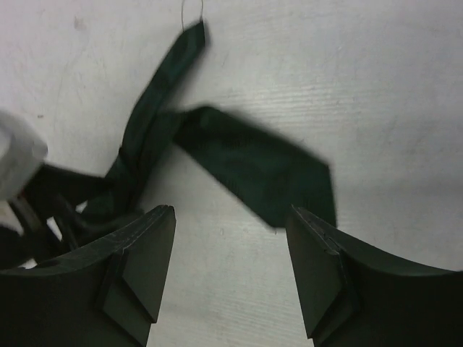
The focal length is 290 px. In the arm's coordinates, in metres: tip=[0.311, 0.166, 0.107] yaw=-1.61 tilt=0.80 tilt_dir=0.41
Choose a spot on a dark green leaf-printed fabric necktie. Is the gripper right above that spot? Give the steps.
Dark green leaf-printed fabric necktie: at (269, 173)
Going straight down, the gripper lands at: (276, 176)
Offset right in the picture ~ -0.006 m
Offset up in the picture ~ 0.002 m
Picture right, in the arm's axes = (cos(yaw), sin(yaw)) = (cos(-1.61), sin(-1.61)) = (-0.039, -0.999)
Picture up, in the arm's axes = (-sin(yaw), cos(yaw)) = (0.999, -0.039)
Move = offset right * picture right + offset up * picture up = -0.006 * (-0.039, -0.999) + 0.002 * (0.999, -0.039) = (0.002, 0.006) m
Goal = tip + move = (0.311, 0.166) + (0.002, 0.006) = (0.313, 0.172) m
Distance to move = sqrt(0.002**2 + 0.006**2) = 0.006 m
Lined up (within 0.02 m)? 0.006 < 0.02, so yes
